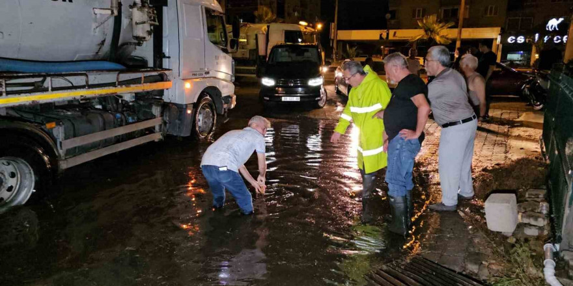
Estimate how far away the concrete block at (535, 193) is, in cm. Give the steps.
Endpoints: (525, 193), (546, 193)
True span ≈ 25.6 cm
Span in the image = 546 − 525 = 21 px
Focal length ≈ 430 px
Depth = focal length × true span / span in the image = 430 × 25.6 / 21 = 524.2 cm
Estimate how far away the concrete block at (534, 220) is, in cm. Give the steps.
Endpoints: (518, 215), (547, 221)
True span ≈ 31.8 cm
Span in the image = √((547 − 518)² + (221 − 215)²) = 30 px
Depth = focal length × true span / span in the image = 430 × 31.8 / 30 = 455.8 cm
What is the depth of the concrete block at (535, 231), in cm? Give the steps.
Endpoints: (522, 230), (548, 232)
True span ≈ 26.5 cm
Span in the image = √((548 − 522)² + (232 − 230)²) = 26 px
Depth = focal length × true span / span in the image = 430 × 26.5 / 26 = 438.3 cm
